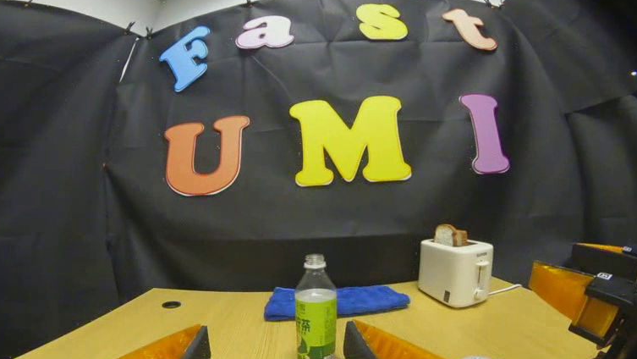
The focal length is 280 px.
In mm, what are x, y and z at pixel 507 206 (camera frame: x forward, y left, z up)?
(735, -631, -68)

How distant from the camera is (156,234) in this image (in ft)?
2.32

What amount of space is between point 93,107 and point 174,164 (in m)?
0.46

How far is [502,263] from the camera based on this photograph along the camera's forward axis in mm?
698

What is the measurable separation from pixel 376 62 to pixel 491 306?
2.834 feet

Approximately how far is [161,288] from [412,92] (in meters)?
1.05

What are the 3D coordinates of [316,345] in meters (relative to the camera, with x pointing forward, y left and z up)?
(0.290, -0.006, -0.240)

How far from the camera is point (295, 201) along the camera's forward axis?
732mm

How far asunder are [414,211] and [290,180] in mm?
363

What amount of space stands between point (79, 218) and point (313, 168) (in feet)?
2.48

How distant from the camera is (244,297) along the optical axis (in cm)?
63.1

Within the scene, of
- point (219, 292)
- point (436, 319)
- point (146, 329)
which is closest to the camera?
point (146, 329)

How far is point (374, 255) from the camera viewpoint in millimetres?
715

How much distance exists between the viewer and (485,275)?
47.5cm

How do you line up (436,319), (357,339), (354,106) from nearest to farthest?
(357,339) < (436,319) < (354,106)

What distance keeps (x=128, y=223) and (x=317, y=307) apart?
2.481 ft

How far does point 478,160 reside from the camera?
761 mm

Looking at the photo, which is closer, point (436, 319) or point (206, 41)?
point (436, 319)

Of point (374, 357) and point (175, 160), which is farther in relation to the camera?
point (175, 160)

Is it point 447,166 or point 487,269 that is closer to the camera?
point 487,269

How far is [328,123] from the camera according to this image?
30.63 inches

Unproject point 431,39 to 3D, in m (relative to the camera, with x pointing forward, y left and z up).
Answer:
(0.861, -0.463, 0.632)

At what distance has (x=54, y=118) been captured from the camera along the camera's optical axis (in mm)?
550
